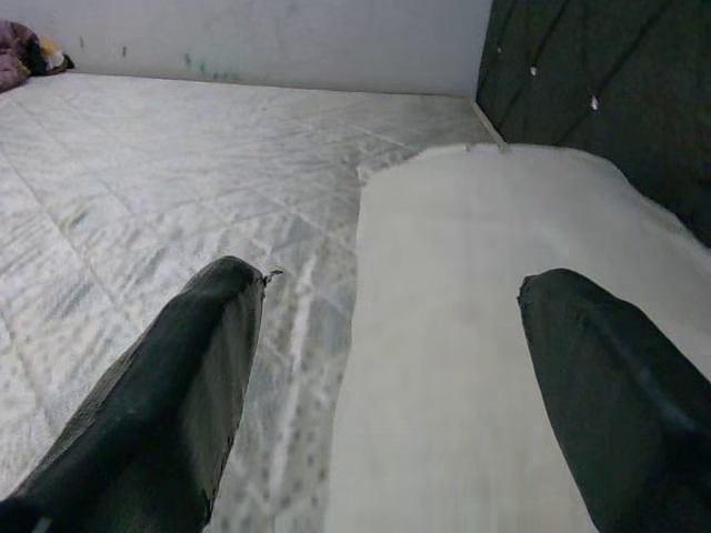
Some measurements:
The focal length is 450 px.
(1) Is pixel x=281, y=117 farther from the camera than pixel x=102, y=303, or is it the other way around?
Solution: pixel x=281, y=117
(2) Is pixel x=289, y=143 farther from the camera than pixel x=432, y=449, or is it the other way around?
Solution: pixel x=289, y=143
(3) Is pixel x=560, y=415 farther from the camera than pixel x=506, y=421, or is it the other way around?
Solution: pixel x=506, y=421
(4) What's the depth to pixel x=480, y=166, in inches? Just the number.
Solution: 20.0
